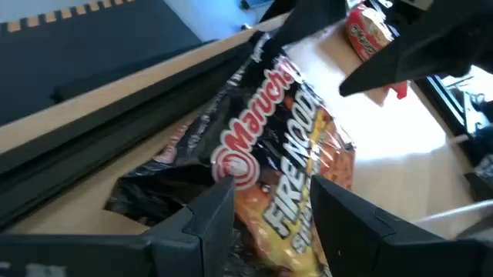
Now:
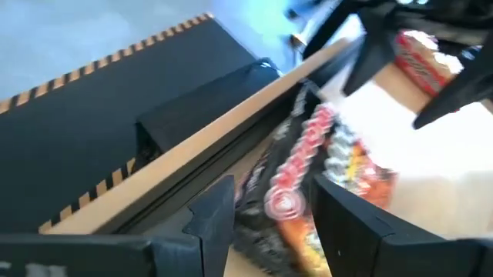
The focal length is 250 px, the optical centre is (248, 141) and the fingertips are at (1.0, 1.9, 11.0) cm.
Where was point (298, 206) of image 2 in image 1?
[250, 173]
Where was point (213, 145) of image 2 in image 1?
[148, 88]
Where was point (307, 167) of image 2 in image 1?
[264, 125]
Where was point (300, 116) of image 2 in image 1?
[258, 64]
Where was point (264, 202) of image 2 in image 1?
[211, 162]
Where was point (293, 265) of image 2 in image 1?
[250, 248]
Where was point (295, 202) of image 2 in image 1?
[247, 168]
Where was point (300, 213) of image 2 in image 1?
[252, 182]
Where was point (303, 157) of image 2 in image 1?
[261, 113]
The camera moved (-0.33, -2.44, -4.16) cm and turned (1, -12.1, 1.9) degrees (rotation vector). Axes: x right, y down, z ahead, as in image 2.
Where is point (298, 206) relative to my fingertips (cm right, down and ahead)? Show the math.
Match in image 1: (250, 173)
Lens distortion: small
With the camera's turn undone = (250, 173) rotated by (-1, 12.1, -1.9) degrees = (305, 177)
Parallax in y = 177 - 206 = -29 px
Pixels from centre = 177 - 141 = 36 px
Depth = (focal length * move down - pixels from centre * move ahead) / parallax = (250 * (-2.44) - 36 * (-4.16)) / (-29) = (-610 - (-149.76)) / (-29) = -460.24 / (-29) = 15.9 cm
Right of the camera = (x - centre x) * depth / focal length = (298 - 248) * 15.9 / 250 = 3.2 cm
Down from the camera = (y - centre y) * depth / focal length = (206 - 141) * 15.9 / 250 = 4.1 cm
From the fingertips = (right, down, depth) - fingertips = (3.2, 4.1, 15.9) - (1.0, 1.9, 11.0) = (2.2, 2.2, 4.9) cm
Between the fingers? no
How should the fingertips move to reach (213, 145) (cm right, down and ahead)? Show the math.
Match in image 1: (148, 88)
Lens distortion: small
With the camera's turn undone = (148, 88) rotated by (-1, 12.1, -1.9) degrees = (204, 98)
Parallax in y = 98 - 145 = -47 px
Pixels from centre = 98 - 141 = -43 px
Depth = (focal length * move down - pixels from centre * move ahead) / parallax = (250 * (-2.44) - (-43) * (-4.16)) / (-47) = (-610 - 178.88) / (-47) = -788.88 / (-47) = 16.8 cm
Right of the camera = (x - centre x) * depth / focal length = (213 - 248) * 16.8 / 250 = -2.4 cm
Down from the camera = (y - centre y) * depth / focal length = (145 - 141) * 16.8 / 250 = 0.3 cm
From the fingertips = (right, down, depth) - fingertips = (-2.4, 0.3, 16.8) - (1.0, 1.9, 11.0) = (-3.4, -1.6, 5.8) cm
Between the fingers? no
